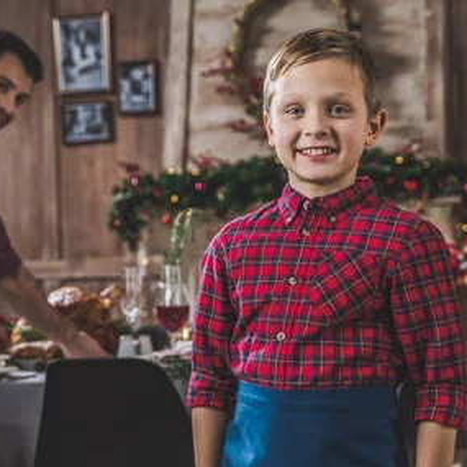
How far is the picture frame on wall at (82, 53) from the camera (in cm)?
529.3
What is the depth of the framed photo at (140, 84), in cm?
525.4
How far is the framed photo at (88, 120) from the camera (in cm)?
532.4
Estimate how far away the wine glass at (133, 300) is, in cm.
303.7
